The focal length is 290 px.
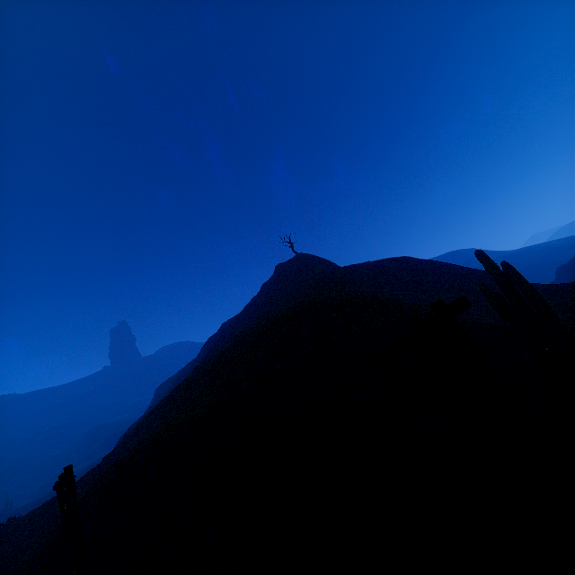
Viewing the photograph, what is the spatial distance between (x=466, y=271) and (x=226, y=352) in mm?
24620

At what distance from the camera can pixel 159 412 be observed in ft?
73.7

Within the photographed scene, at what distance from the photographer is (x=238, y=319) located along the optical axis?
132 feet

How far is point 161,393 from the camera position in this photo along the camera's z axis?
6356 cm

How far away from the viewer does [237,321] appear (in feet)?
130

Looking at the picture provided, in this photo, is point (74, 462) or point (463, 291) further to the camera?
point (74, 462)

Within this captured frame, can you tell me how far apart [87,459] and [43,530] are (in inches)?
3089

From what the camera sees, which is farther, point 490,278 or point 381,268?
point 381,268

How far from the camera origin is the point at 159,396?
207 feet

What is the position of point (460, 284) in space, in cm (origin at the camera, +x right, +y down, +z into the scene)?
(1596, -29, 2653)

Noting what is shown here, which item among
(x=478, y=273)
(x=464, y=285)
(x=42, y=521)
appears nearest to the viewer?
(x=42, y=521)

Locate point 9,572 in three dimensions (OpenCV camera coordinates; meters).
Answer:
(-14.71, 15.09, 15.21)

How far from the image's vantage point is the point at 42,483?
72438mm

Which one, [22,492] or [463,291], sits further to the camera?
[22,492]

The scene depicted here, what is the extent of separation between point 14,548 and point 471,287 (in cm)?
3687

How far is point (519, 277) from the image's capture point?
10.3 m

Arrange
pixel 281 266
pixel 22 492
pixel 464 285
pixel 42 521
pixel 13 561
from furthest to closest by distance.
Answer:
1. pixel 22 492
2. pixel 281 266
3. pixel 464 285
4. pixel 42 521
5. pixel 13 561

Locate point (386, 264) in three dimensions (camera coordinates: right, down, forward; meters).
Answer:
(10.79, -2.49, 31.25)

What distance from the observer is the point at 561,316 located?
15258 millimetres

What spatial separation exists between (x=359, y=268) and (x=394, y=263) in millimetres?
4659

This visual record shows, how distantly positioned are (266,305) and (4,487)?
95412mm

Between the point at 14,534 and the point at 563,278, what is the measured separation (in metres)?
94.3

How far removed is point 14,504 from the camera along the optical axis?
6656cm
